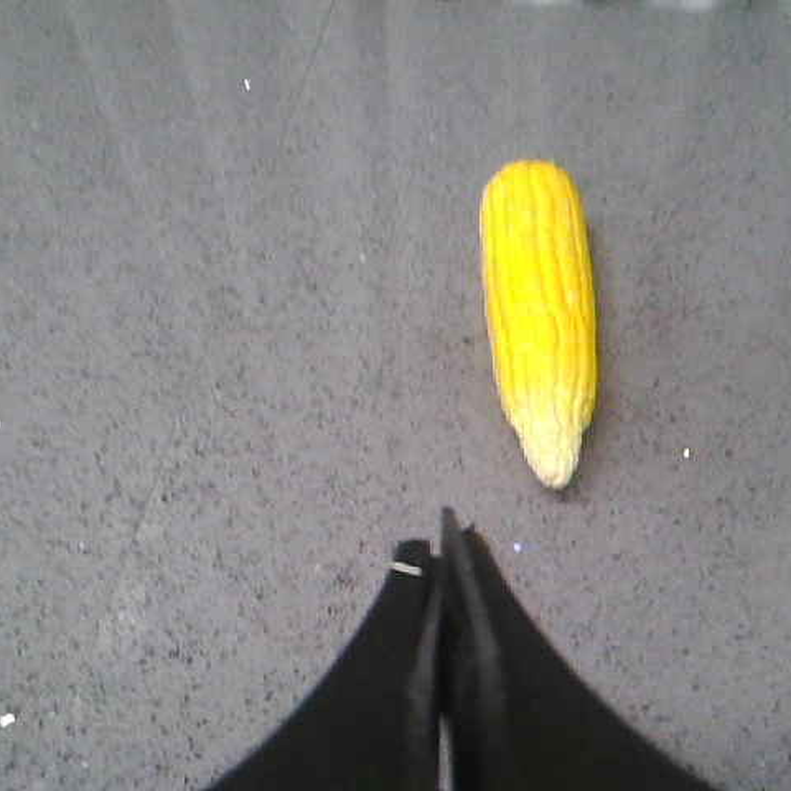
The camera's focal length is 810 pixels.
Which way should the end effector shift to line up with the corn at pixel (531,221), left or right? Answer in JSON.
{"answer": "right"}
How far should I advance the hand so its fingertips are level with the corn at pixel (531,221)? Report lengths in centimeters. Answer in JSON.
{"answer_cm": 27.7}
